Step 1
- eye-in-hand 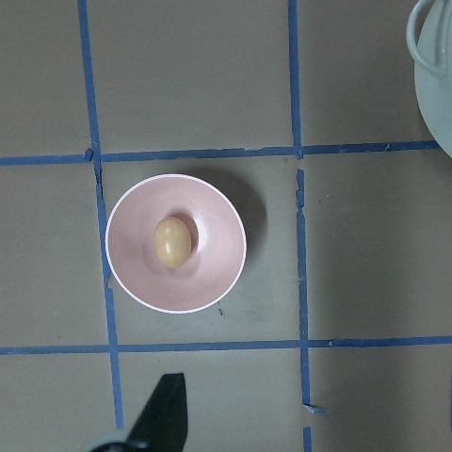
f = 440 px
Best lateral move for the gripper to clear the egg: right.
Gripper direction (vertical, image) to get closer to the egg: up.
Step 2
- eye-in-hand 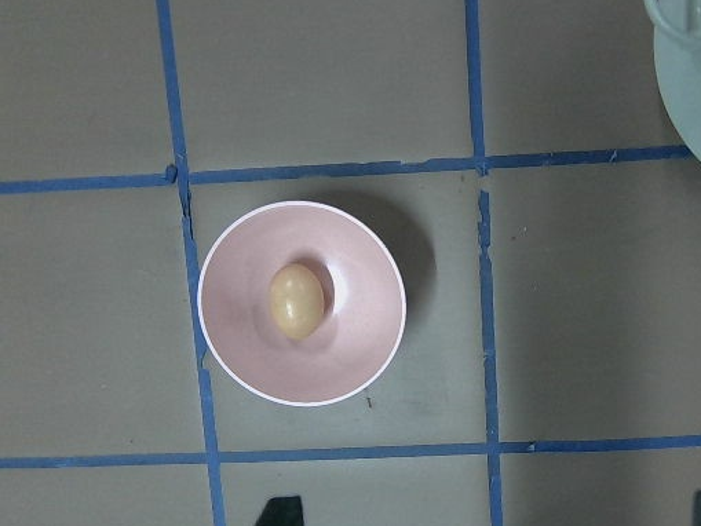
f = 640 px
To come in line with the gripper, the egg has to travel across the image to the right.
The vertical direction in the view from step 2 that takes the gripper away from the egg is down.
